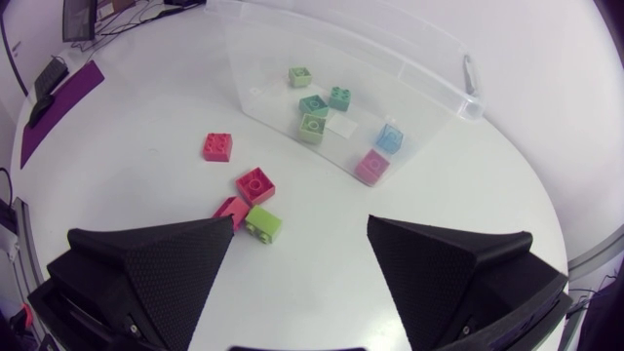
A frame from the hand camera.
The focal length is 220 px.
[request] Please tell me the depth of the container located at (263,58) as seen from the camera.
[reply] 20.8 centimeters
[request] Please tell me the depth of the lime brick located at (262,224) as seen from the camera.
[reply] 20.2 centimeters
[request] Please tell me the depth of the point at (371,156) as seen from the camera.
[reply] 23.1 centimeters
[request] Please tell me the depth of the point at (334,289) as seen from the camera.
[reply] 20.2 centimeters
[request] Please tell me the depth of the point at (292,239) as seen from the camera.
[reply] 22.8 centimeters
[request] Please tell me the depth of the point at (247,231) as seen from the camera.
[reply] 22.6 centimeters
